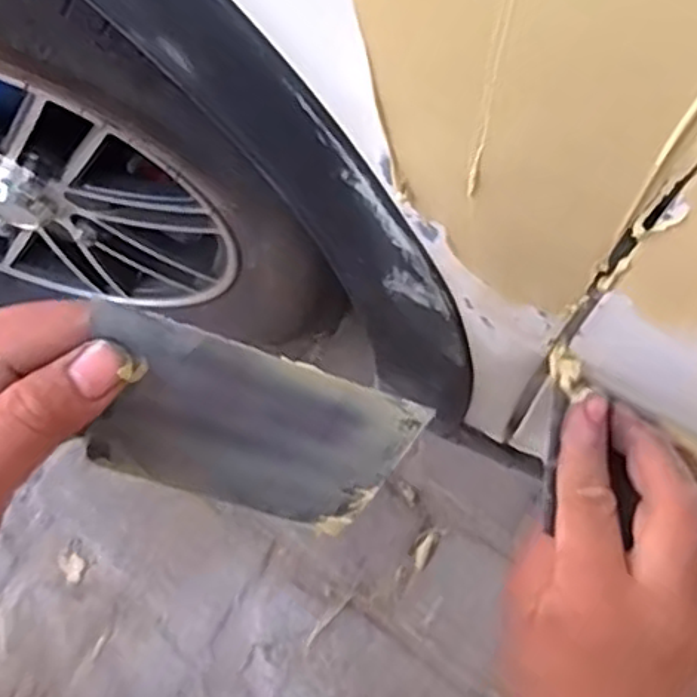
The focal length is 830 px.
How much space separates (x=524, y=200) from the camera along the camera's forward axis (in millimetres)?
284

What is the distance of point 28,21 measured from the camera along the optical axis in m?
0.40

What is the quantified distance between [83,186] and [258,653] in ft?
1.51

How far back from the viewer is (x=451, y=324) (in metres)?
0.40

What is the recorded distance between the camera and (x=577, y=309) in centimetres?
34.9

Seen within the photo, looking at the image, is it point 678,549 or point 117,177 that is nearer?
point 678,549

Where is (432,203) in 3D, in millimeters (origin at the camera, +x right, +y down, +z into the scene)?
(31, -53, 304)

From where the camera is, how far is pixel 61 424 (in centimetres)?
25.7

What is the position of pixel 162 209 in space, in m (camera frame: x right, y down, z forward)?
(-0.137, -0.102, 0.597)

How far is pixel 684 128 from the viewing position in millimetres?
237

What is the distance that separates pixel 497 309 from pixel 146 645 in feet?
1.88

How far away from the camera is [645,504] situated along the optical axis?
14.41 inches

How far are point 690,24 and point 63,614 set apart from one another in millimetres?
766

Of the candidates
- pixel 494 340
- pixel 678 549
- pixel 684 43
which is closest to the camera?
pixel 684 43

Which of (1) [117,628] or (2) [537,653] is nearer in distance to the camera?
(2) [537,653]

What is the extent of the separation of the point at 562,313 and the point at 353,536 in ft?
1.76

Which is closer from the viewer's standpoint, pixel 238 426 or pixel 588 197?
pixel 588 197

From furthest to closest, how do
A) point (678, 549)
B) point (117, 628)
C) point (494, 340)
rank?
point (117, 628), point (494, 340), point (678, 549)

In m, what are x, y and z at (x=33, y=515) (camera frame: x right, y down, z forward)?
(-0.310, 0.162, 0.822)

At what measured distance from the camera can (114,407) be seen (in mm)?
292

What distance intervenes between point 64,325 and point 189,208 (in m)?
0.34

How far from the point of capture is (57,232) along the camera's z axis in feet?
2.24

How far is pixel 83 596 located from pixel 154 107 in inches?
21.08
